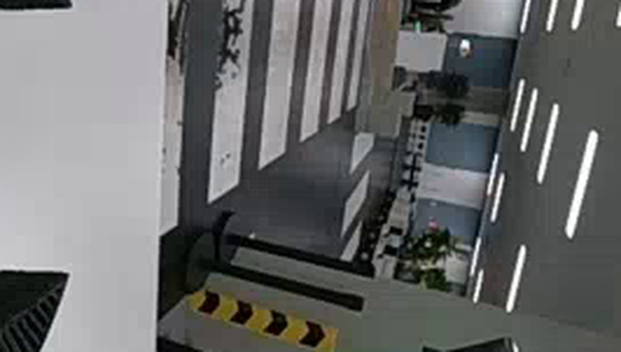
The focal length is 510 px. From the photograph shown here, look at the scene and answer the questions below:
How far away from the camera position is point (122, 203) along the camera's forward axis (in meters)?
0.62

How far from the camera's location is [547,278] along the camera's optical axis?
22.718 feet

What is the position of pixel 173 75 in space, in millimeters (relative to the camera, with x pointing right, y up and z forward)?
(-589, 432, 2102)

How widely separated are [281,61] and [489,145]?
11134 mm

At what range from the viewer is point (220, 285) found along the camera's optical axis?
280.8 centimetres

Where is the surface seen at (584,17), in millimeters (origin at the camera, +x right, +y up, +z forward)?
(3800, 2239, 7391)

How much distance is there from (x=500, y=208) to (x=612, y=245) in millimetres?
6914

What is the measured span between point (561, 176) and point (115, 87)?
7.48 meters

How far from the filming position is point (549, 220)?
24.240 feet

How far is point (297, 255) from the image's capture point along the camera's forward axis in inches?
115.26

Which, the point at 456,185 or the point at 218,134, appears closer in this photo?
the point at 218,134

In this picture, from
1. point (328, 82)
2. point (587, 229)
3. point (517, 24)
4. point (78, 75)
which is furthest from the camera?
point (517, 24)

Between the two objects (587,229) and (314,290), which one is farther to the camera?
(587,229)

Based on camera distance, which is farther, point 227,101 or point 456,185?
point 456,185

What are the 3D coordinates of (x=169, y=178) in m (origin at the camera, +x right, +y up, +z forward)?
(-0.642, -0.010, 2.241)

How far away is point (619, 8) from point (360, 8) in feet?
9.12

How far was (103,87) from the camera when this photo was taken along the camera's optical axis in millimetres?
540

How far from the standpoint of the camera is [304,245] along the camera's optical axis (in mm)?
5209

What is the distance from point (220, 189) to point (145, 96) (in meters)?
2.25

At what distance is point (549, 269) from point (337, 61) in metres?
4.04

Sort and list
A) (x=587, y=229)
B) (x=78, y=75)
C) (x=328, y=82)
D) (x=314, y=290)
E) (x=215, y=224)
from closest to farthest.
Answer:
(x=78, y=75) < (x=314, y=290) < (x=215, y=224) < (x=328, y=82) < (x=587, y=229)

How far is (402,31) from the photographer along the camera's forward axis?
8.46 metres

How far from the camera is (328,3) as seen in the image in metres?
4.28
